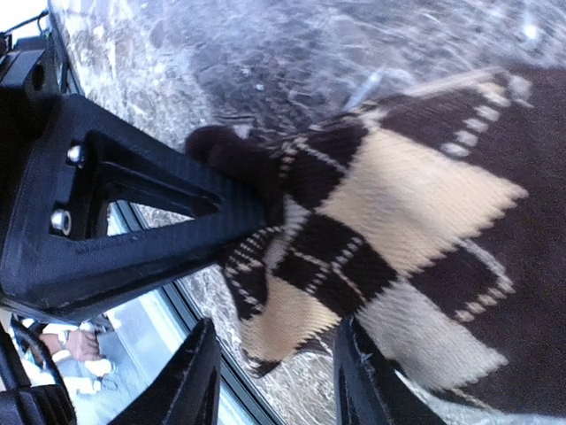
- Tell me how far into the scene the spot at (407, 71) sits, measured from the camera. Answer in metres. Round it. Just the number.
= 0.07
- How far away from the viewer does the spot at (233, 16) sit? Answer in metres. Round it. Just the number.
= 0.10
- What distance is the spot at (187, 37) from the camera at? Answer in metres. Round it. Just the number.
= 0.12
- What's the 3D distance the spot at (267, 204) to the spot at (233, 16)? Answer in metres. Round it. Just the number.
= 0.07
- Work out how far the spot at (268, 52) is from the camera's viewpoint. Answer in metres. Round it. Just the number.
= 0.09
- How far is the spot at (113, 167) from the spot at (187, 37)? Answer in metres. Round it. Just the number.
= 0.07
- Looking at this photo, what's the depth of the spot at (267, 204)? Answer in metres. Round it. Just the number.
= 0.10
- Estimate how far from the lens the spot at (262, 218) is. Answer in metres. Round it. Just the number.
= 0.10
